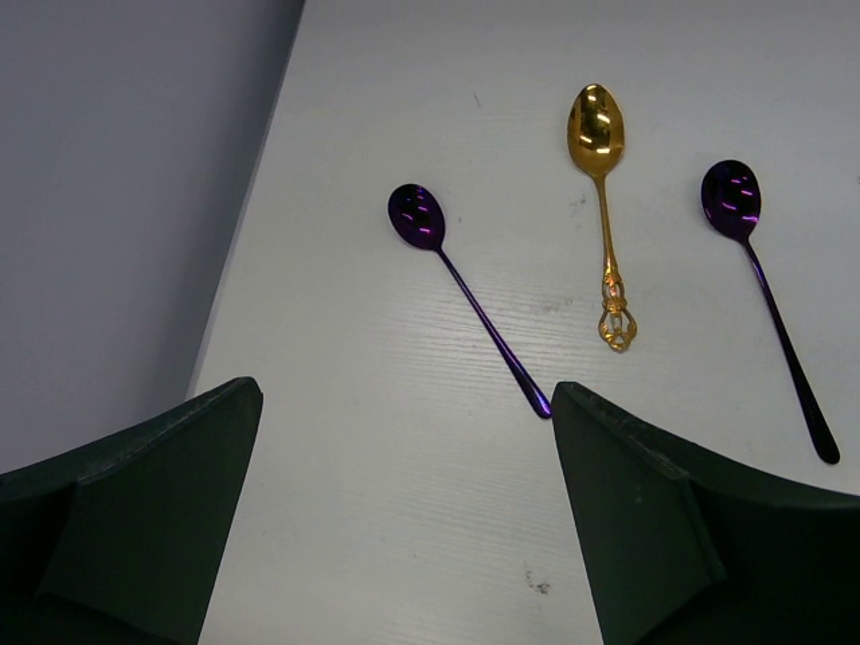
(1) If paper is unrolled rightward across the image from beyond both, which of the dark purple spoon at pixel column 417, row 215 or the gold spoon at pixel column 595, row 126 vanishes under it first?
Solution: the dark purple spoon
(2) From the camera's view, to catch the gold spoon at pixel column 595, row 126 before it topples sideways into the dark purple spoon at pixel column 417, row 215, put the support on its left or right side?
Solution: left
